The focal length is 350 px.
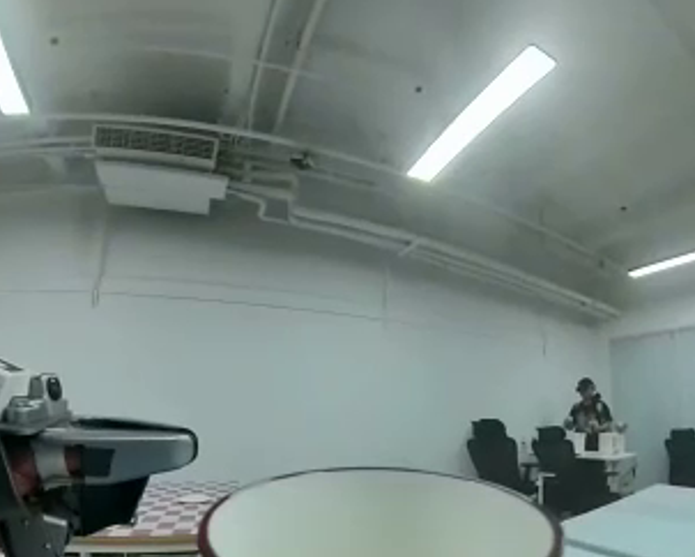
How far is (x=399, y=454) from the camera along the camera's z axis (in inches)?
125.16

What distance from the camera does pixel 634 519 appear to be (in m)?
0.864

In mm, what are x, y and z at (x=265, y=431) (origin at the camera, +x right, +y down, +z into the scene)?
(-754, 1310, 2848)

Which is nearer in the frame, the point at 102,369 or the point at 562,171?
the point at 102,369

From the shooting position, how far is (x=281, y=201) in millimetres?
3292

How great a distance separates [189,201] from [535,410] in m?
4.598

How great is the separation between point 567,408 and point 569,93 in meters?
3.997

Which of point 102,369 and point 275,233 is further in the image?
point 275,233

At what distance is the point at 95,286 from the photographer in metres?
2.819

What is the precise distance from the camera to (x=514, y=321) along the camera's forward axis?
4334mm

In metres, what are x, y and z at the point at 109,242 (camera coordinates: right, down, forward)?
(-2.131, -0.435, 2.989)

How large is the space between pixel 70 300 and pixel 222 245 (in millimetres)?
1435

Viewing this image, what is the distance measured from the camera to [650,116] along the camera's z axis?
2.656m

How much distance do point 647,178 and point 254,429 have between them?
5033mm

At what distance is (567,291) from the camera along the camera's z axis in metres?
4.128

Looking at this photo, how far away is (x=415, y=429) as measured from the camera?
3.331m

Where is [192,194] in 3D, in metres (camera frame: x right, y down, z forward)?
(-1.270, -0.737, 2.922)

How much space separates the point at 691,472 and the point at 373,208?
506.6cm

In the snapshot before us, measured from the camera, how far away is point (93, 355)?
2.615 metres

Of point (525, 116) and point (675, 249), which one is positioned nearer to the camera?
point (525, 116)

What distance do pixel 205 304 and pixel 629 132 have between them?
4.319 m
